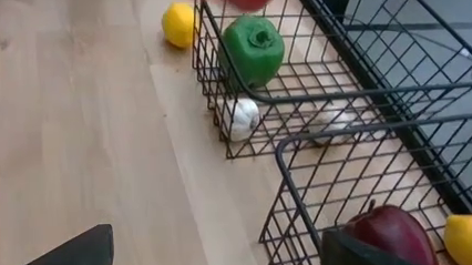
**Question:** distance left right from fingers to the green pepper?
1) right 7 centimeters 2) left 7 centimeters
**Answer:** 1)

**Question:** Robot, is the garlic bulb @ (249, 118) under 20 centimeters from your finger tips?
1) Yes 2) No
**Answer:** 2)

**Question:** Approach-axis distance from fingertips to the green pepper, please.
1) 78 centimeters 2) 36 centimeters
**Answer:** 2)

